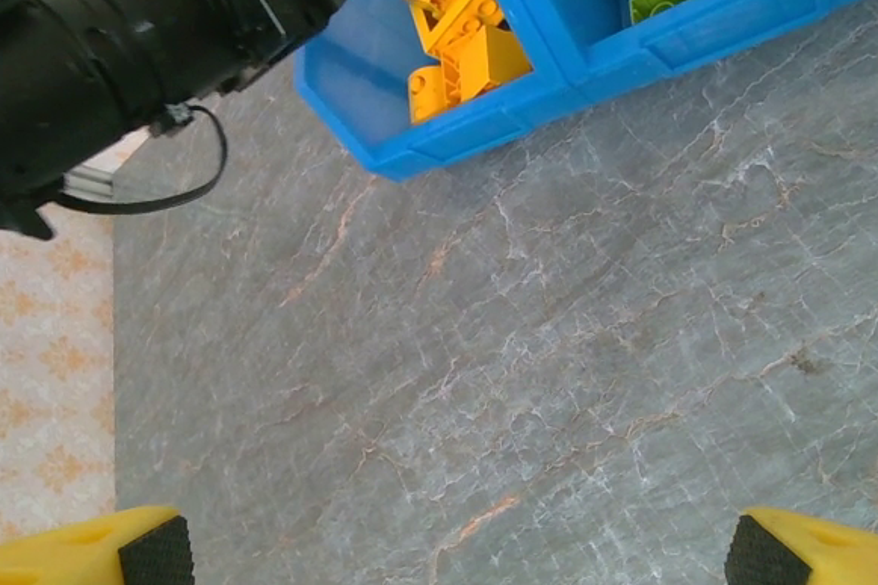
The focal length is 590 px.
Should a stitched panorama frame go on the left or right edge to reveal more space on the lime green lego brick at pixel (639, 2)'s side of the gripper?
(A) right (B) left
(A) right
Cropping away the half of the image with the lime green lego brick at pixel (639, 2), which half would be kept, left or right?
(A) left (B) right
(A) left
